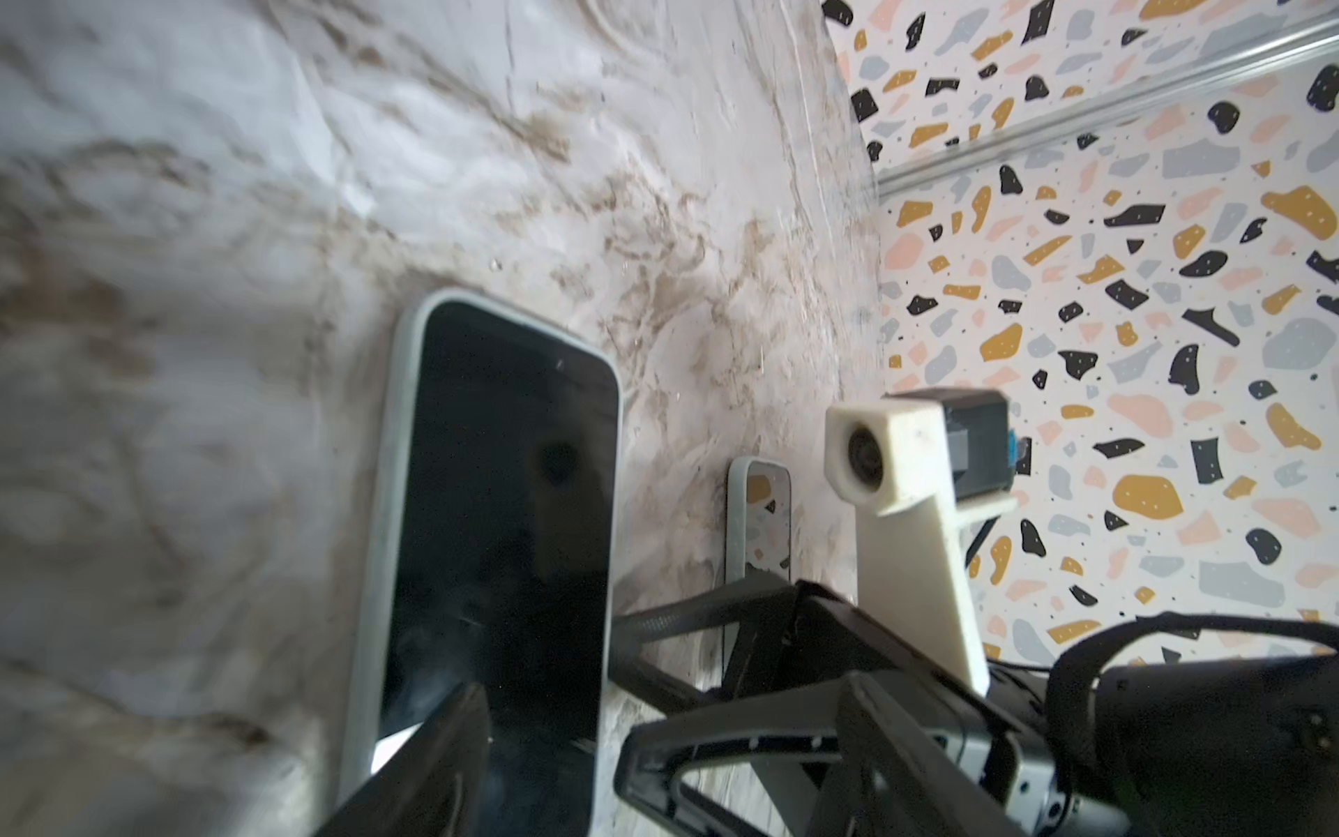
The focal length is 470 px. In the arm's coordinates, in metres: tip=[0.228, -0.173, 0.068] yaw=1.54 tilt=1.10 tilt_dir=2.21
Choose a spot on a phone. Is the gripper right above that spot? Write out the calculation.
Phone: at (485, 594)
Going straight down, the gripper lands at: (499, 656)
Error right in the picture ≈ -0.004 m
Error up in the picture ≈ 0.016 m
Picture right, in the arm's axes = (cos(yaw), sin(yaw)) = (cos(1.54), sin(1.54)) = (0.031, 1.000)
Picture up, in the arm's axes = (-sin(yaw), cos(yaw)) = (-1.000, 0.031)
Move = error right * picture right + error up * picture up = -0.004 * (0.031, 1.000) + 0.016 * (-1.000, 0.031) = (-0.016, -0.004) m
Goal = tip + move = (0.228, -0.173) + (-0.016, -0.004) = (0.212, -0.177) m
Length of the move = sqrt((-0.016)^2 + (-0.004)^2) = 0.016 m
Lined up (within 0.02 m)? 0.016 < 0.02, so yes
